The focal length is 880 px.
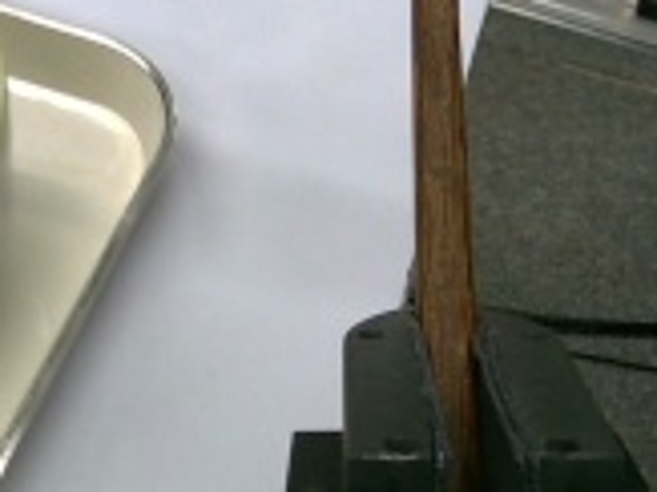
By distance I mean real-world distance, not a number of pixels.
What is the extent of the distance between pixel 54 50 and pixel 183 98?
0.034 m

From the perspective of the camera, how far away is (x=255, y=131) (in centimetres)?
24.0

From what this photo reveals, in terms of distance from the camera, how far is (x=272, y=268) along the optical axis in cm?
21.6

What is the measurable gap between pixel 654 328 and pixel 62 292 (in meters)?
0.845

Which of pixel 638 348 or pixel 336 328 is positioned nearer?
pixel 336 328

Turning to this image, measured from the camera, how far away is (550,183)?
3.389 ft

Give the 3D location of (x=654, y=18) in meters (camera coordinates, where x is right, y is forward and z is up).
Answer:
(0.441, 1.191, 0.305)

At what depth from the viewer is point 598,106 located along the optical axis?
1106mm

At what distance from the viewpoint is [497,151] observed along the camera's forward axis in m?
1.053

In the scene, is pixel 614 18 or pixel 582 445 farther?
pixel 614 18

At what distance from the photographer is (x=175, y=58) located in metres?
0.251

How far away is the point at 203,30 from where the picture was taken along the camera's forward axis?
25.8cm

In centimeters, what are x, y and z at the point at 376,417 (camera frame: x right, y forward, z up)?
(0.5, 8.4, -1.7)

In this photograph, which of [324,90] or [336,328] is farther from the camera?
[324,90]

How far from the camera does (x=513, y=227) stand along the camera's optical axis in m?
0.995

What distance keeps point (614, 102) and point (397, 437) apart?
1109 mm

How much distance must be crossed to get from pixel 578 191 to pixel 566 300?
0.497ft

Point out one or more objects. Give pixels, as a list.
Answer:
- chopstick (445, 151)
